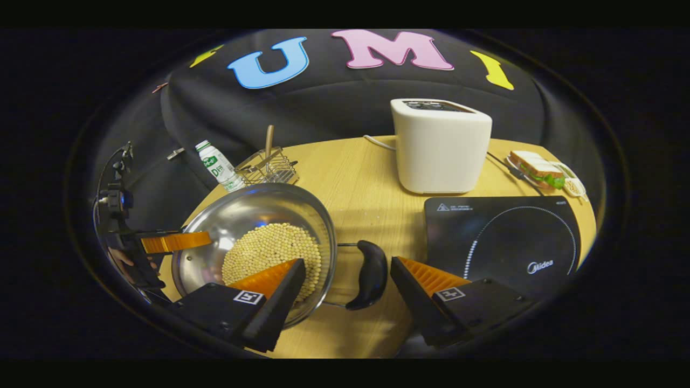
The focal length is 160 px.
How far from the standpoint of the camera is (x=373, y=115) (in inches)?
19.79

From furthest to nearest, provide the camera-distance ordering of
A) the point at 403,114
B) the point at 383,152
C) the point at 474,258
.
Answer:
the point at 383,152 → the point at 403,114 → the point at 474,258

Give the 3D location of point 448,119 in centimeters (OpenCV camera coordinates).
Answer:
(12.0, -11.5, 12.8)

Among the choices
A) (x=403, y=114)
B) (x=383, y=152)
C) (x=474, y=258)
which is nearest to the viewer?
(x=474, y=258)

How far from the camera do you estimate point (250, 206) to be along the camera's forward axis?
0.22 meters

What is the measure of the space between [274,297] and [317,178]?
1.028 ft

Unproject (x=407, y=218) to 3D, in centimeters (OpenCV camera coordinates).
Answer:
(9.0, 1.9, 22.4)

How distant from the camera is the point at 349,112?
503 millimetres

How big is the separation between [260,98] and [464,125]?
0.74 meters

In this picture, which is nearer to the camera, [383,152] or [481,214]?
[481,214]

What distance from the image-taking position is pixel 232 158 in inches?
27.93

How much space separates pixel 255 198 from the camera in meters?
0.22

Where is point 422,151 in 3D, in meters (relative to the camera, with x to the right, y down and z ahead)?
(0.099, -0.081, 0.179)

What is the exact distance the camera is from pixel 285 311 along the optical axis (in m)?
0.08

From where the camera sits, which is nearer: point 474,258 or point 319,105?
point 474,258

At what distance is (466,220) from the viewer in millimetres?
143

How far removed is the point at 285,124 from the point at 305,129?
0.10 m

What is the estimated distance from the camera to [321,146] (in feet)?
1.64

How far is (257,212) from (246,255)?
77mm

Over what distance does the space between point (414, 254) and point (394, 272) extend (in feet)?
0.22

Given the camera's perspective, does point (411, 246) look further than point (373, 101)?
No

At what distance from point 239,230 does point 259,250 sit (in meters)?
0.06

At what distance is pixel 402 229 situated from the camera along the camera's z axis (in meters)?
0.21
